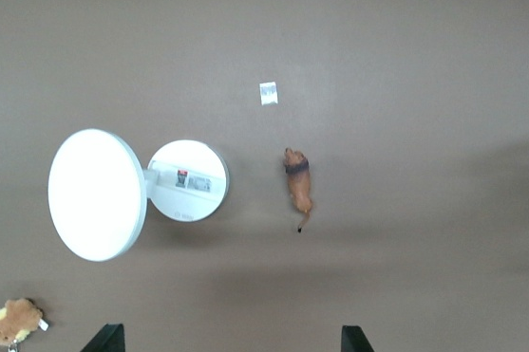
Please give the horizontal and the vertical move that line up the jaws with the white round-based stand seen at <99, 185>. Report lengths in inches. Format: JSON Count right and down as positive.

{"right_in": -5.1, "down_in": -2.2}

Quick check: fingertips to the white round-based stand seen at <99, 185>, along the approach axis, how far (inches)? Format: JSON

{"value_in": 6.5}

